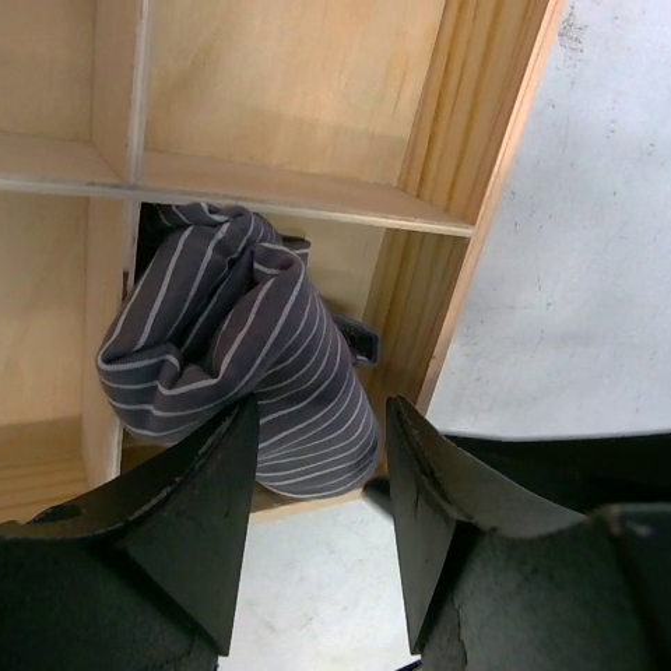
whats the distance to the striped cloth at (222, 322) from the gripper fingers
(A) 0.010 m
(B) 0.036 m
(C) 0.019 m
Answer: (B) 0.036 m
